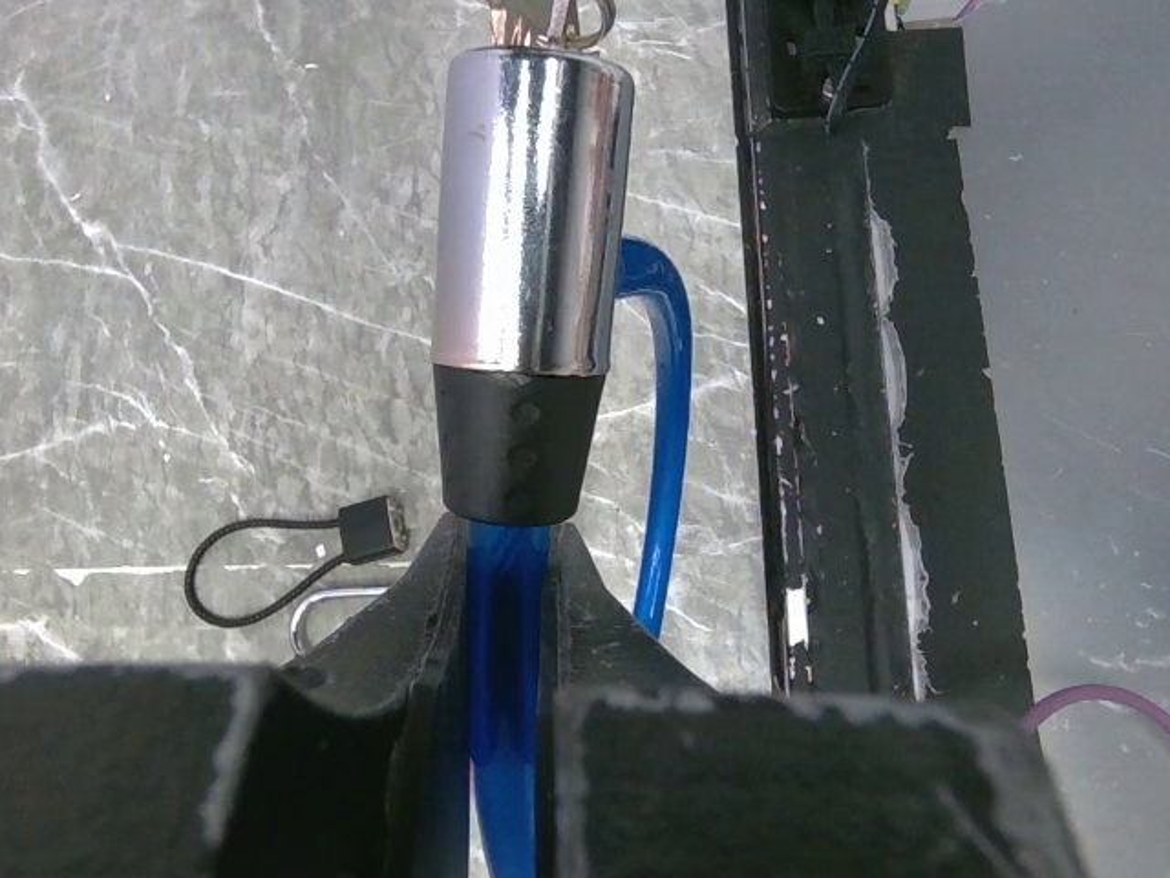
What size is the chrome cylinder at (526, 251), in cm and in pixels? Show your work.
Physical span ≈ 3.8 cm
Edge pixels: (516, 372), (544, 49)
Span in the image = √((544 − 516)² + (372 − 49)²) = 324 px
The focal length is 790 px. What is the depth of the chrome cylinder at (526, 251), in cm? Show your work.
Depth = focal length × physical span ÷ span in the image = 790 × 3.8 ÷ 324 = 9.3 cm
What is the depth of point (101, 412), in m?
0.509
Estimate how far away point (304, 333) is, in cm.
49.7
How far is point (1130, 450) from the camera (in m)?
0.409
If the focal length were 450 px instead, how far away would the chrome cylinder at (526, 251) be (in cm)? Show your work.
Depth = focal length × physical span ÷ span in the image = 450 × 3.8 ÷ 324 = 5.3 cm
